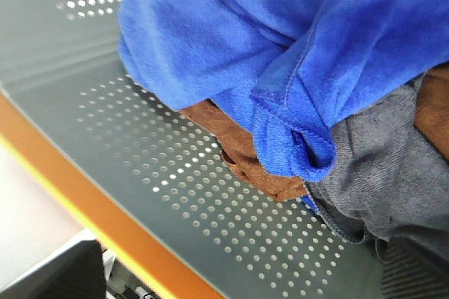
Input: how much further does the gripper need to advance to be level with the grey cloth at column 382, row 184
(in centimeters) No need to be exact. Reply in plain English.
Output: The grey cloth at column 382, row 184 lies ahead of the gripper tips, along the gripper axis, by 14 cm.
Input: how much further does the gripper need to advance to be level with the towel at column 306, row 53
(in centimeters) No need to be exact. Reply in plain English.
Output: The towel at column 306, row 53 lies ahead of the gripper tips, along the gripper axis, by 13 cm.
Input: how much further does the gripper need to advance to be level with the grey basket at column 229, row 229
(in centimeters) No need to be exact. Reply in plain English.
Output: The grey basket at column 229, row 229 lies ahead of the gripper tips, along the gripper axis, by 15 cm.
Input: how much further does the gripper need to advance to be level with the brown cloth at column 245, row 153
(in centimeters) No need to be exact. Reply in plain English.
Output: The brown cloth at column 245, row 153 lies ahead of the gripper tips, along the gripper axis, by 21 cm.
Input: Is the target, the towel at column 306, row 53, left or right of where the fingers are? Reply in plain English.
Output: The towel at column 306, row 53 is positioned to the gripper's right.
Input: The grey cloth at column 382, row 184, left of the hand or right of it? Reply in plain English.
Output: For alignment with the grey cloth at column 382, row 184, the direction of travel is right.
